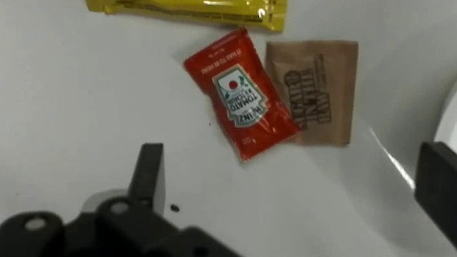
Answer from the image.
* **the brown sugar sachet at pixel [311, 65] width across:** 4.3 cm
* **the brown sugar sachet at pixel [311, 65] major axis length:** 6.1 cm
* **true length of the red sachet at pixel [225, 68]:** 6.9 cm
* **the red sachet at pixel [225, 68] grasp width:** 3.5 cm
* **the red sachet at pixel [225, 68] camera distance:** 25.8 cm
